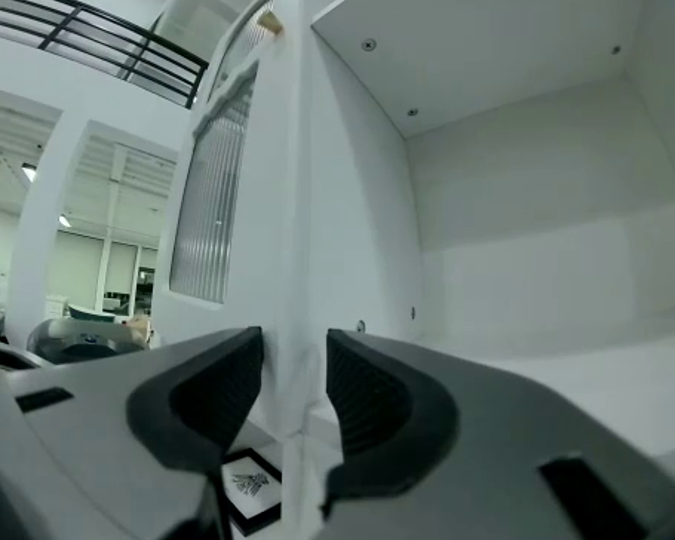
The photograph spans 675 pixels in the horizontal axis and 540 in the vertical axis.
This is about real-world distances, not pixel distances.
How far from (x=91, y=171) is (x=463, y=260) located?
311.8 centimetres

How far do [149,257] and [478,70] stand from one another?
616.5 centimetres

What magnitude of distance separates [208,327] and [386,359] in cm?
12.5

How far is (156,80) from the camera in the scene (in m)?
1.19

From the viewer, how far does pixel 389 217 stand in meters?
0.23

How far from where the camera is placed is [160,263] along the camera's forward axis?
26.1 cm

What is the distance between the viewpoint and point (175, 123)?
125.7 cm

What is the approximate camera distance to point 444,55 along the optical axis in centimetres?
16.7

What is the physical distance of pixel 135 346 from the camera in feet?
2.21

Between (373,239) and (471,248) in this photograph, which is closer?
(373,239)

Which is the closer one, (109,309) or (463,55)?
(463,55)

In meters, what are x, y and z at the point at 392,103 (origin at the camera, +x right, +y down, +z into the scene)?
(0.081, -0.214, 0.245)

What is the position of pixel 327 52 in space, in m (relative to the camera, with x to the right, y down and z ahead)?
(-0.001, -0.202, 0.152)

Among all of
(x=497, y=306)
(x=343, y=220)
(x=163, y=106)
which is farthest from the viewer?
(x=163, y=106)

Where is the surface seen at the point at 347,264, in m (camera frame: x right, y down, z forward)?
(0.007, -0.003, 0.154)

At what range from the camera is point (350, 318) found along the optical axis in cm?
15.5

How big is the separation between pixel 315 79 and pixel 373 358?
186 mm

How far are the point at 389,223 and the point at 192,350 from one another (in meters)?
0.20

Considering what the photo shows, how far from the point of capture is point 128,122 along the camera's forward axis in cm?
95.9

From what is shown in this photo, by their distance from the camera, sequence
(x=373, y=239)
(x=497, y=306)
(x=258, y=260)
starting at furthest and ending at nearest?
1. (x=497, y=306)
2. (x=373, y=239)
3. (x=258, y=260)

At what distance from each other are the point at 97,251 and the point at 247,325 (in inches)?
235.18

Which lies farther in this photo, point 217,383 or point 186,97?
point 186,97

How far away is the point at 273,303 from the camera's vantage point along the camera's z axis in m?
0.11
